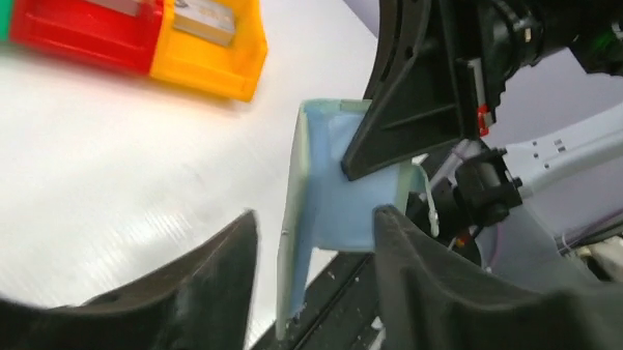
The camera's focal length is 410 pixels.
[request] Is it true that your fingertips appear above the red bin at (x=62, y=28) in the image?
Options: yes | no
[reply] no
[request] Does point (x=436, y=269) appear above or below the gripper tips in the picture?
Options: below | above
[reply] below
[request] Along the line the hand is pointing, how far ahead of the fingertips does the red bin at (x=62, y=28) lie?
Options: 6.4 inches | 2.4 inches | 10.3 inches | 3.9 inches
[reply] 10.3 inches
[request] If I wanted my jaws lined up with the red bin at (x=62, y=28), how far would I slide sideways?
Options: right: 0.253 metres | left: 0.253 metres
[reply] left: 0.253 metres
